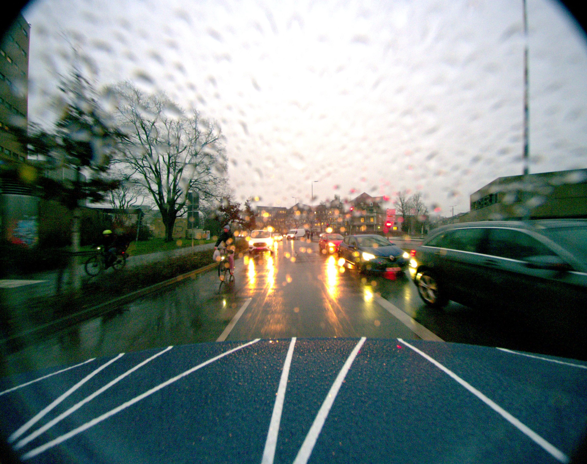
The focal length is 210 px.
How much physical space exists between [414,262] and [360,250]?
3340 mm

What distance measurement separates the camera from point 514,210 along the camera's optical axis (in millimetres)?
23292

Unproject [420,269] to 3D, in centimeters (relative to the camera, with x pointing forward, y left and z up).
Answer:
(431, -264, -73)

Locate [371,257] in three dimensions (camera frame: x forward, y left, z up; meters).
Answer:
(7.13, -2.68, -0.79)

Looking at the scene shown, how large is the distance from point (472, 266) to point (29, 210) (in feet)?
48.3

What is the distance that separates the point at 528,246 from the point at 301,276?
20.9ft

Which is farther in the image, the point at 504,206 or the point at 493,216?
the point at 493,216

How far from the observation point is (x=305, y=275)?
26.9 feet

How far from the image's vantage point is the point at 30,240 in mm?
8471

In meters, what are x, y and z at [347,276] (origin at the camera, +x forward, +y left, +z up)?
(7.95, -2.03, -1.61)

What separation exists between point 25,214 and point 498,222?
41.5 metres

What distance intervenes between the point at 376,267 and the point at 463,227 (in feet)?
148

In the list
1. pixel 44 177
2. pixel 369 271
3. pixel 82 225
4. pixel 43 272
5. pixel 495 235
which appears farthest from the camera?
pixel 82 225

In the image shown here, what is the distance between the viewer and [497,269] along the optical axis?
2.72 m

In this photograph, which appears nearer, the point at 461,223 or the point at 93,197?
the point at 93,197

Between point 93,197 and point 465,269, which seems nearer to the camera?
point 465,269

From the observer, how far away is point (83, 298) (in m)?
4.38

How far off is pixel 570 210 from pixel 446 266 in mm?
31344

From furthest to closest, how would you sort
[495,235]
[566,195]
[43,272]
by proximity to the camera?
1. [566,195]
2. [43,272]
3. [495,235]

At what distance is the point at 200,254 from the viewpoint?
12291 mm

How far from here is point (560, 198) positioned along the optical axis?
21.6m

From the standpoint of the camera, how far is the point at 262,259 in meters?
16.3

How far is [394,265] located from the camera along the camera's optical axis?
22.6 feet
